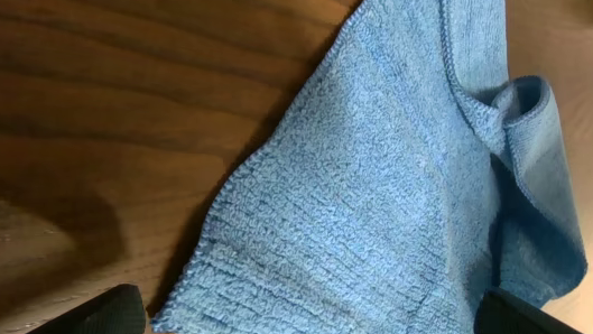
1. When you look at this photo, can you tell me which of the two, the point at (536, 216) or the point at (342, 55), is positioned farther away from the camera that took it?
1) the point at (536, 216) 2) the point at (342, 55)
1
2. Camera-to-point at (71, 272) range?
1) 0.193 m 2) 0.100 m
2
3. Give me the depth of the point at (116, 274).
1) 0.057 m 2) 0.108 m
2
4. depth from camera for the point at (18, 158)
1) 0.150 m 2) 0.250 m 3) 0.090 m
3
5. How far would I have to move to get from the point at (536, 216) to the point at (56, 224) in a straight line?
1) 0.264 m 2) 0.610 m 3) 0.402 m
1
